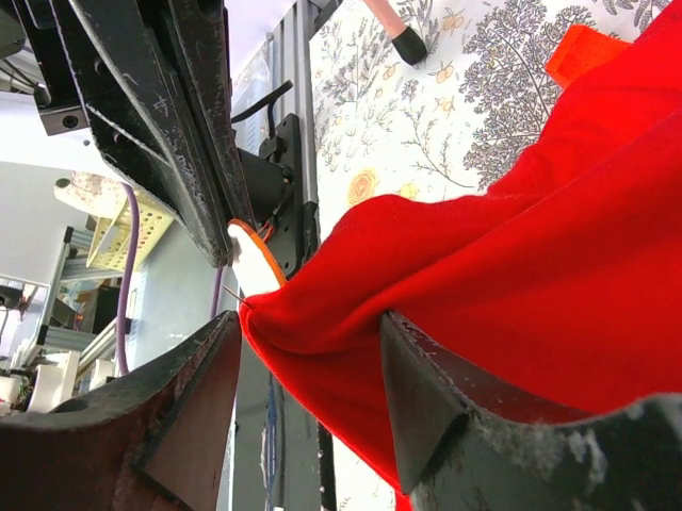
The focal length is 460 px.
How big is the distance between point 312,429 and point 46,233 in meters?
2.208

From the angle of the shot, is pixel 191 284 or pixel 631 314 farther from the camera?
pixel 191 284

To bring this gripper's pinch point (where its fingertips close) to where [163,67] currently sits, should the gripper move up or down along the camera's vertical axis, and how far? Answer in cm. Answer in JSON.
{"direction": "up", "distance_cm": 7.9}

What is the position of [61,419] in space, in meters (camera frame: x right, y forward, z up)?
(-0.034, 0.053, -0.020)

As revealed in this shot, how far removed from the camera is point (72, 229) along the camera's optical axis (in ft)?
6.971

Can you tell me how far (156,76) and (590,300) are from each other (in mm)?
158

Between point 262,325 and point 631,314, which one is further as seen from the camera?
point 631,314

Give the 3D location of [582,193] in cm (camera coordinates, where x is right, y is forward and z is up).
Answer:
(7.6, 15.0, 2.0)

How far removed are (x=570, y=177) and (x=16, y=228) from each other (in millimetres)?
2366

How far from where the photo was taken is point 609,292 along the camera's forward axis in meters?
0.158

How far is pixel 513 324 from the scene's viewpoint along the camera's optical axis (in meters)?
0.155

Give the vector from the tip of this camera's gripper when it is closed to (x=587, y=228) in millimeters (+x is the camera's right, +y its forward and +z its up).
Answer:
(88, 2, 29)

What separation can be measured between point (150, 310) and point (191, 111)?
0.643 metres

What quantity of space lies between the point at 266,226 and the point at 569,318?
34.7 centimetres

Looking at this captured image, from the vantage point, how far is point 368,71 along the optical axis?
42.9 cm

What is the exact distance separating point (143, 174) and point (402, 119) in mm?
244

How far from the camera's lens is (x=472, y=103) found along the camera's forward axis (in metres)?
0.316

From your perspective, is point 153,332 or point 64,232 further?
point 64,232

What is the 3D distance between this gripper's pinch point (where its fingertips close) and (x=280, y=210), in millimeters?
315

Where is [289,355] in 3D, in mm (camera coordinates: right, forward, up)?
(-16, 139, -30)

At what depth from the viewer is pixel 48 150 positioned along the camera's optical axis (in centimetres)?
37.6

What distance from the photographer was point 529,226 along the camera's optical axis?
0.475 feet

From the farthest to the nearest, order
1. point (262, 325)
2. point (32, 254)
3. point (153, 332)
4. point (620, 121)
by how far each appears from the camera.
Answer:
point (32, 254)
point (153, 332)
point (620, 121)
point (262, 325)

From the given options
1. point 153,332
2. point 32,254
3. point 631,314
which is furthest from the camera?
point 32,254

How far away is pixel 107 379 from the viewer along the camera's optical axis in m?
0.712

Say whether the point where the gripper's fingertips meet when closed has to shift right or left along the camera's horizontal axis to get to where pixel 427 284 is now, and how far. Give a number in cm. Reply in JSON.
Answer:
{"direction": "right", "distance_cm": 3.6}

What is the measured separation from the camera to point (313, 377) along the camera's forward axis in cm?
14.2
